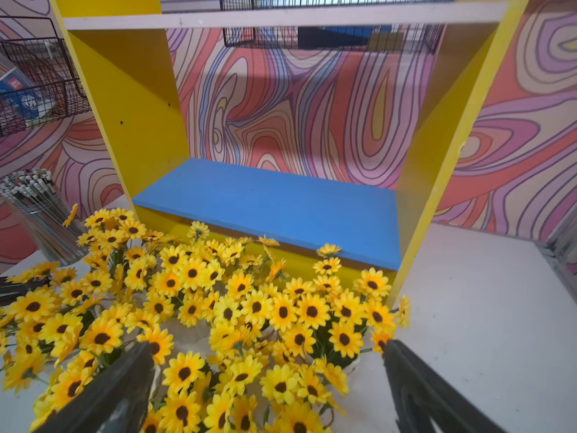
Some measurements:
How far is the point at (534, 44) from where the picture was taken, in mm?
495mm or so.
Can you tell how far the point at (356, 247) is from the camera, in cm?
37.7cm, roughly.
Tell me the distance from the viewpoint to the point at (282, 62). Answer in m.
The camera is 0.625m from the point at (282, 62).
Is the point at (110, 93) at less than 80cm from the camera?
yes
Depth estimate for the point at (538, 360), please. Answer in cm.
Roughly 40.6cm.
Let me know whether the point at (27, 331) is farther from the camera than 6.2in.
yes
